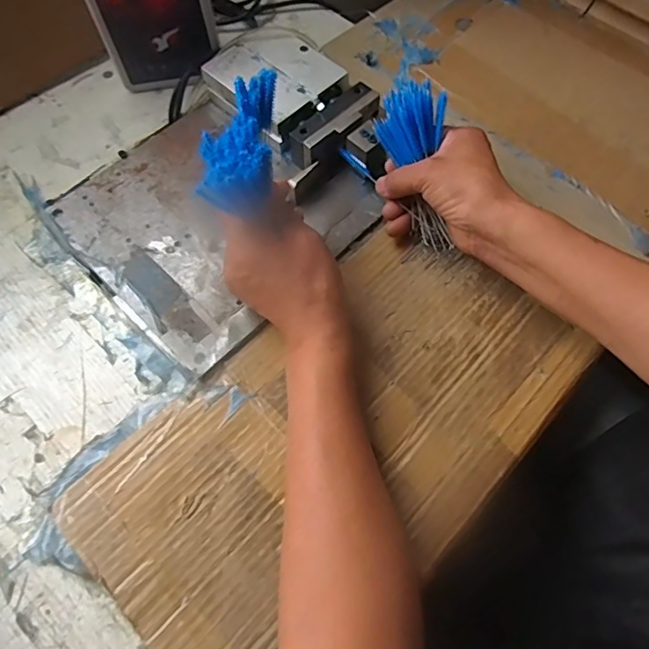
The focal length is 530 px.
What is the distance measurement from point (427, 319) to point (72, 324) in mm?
298

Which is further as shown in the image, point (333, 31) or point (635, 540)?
point (333, 31)

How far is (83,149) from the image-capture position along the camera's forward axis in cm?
53.5

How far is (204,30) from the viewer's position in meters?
0.51

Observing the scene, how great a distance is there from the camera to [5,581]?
37.1 cm

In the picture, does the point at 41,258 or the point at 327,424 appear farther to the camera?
the point at 41,258

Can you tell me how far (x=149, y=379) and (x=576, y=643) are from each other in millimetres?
414

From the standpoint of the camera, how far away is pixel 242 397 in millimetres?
416

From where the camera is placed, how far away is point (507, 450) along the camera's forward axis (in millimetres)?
398

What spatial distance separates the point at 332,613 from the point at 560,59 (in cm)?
59.5

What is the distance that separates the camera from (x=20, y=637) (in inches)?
14.06

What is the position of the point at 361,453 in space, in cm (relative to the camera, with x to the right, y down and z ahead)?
(2.5, 8.3, 35.1)

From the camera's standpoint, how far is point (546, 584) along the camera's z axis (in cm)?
47.7

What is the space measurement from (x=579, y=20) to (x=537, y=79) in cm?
14.0

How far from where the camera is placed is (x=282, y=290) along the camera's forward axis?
1.216 ft

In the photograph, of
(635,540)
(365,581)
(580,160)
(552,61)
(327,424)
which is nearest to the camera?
(365,581)

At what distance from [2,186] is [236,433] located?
344 mm

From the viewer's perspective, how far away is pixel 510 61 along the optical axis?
57.2cm

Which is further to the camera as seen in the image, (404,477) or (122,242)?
(122,242)

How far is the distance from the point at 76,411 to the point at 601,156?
53.8 centimetres

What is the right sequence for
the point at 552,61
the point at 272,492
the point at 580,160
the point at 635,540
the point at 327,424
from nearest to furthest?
the point at 327,424 → the point at 272,492 → the point at 635,540 → the point at 580,160 → the point at 552,61

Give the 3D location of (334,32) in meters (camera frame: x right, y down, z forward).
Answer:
(0.012, -0.348, 0.608)

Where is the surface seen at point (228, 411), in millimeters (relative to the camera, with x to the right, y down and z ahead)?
(-73, 65, 412)
